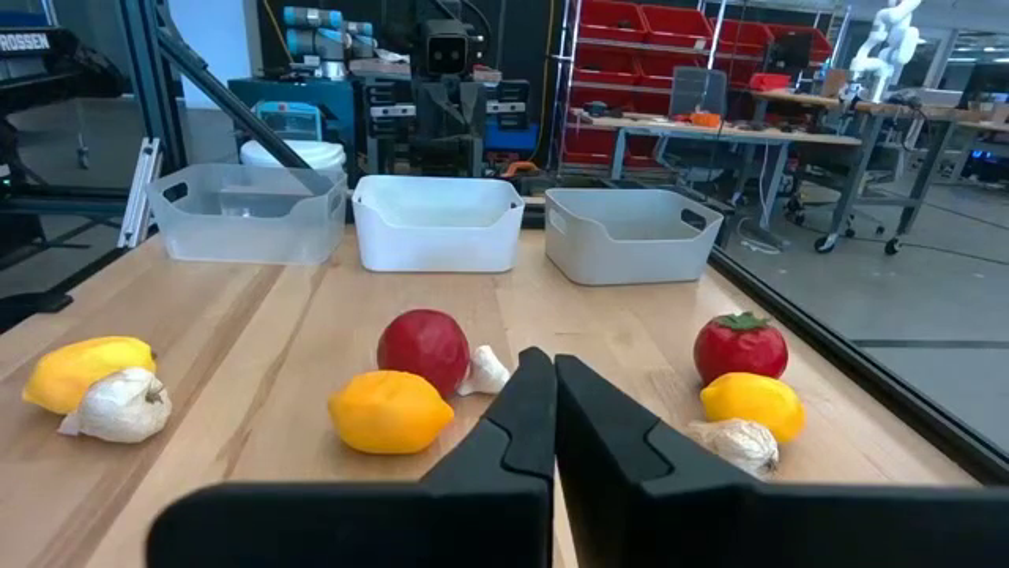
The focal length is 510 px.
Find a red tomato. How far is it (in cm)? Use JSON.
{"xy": [741, 346], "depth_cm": 39.2}
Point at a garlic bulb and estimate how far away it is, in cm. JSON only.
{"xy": [737, 439], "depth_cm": 31.3}
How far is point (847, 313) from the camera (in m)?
2.60
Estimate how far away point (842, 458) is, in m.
0.36
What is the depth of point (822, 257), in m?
3.37
